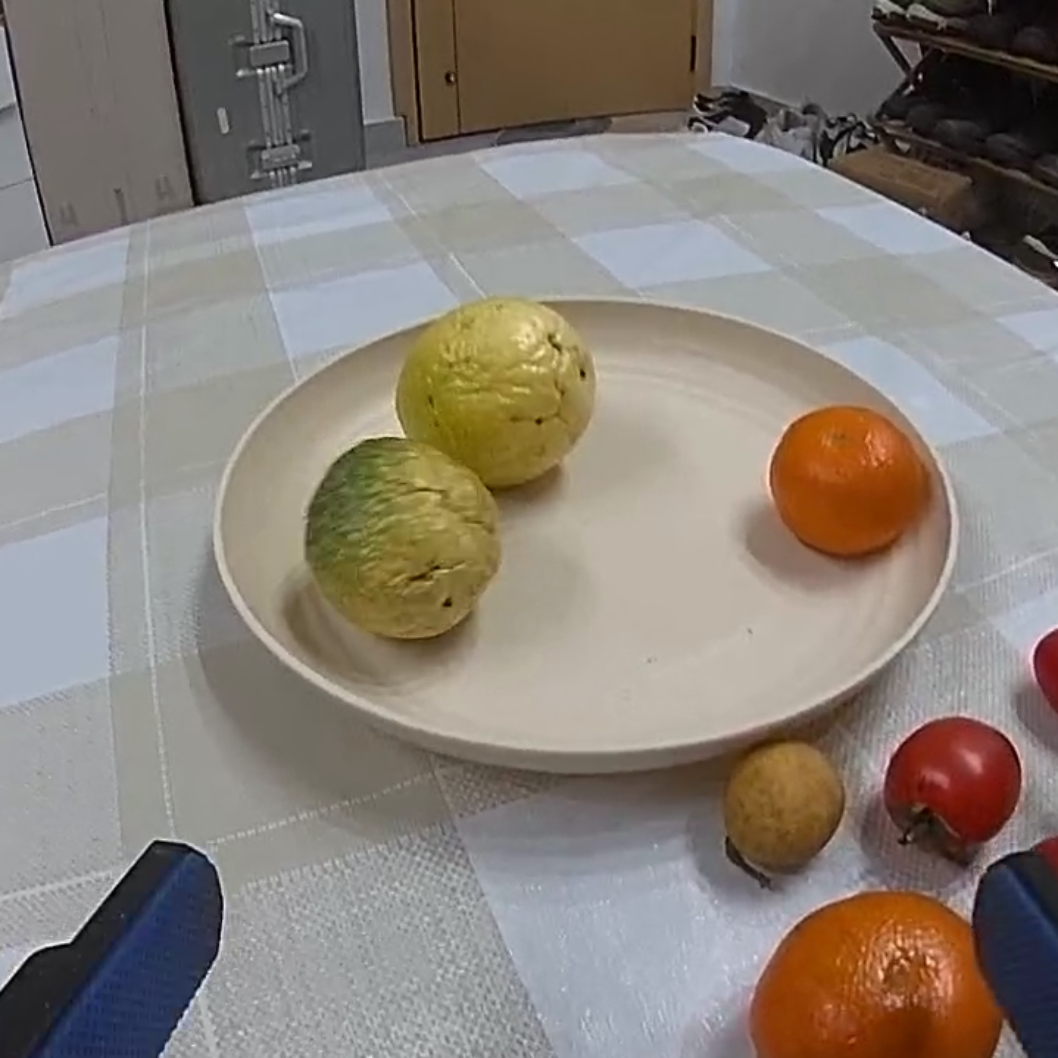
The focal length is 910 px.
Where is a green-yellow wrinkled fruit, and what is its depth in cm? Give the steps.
Position in the image: (400, 526)
Edge pixels: (316, 493), (485, 588)
Size in pixels = sqrt((485 - 316)^2 + (588 - 493)^2) = 194 px
True size ≈ 4.4 cm
Depth = focal length * true size / size in pixels = 910 * 4.4 / 194 = 20.6 cm
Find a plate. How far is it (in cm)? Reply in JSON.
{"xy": [655, 618], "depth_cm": 22.4}
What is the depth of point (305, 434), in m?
0.268
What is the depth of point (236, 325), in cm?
36.1
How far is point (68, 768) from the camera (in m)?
0.188
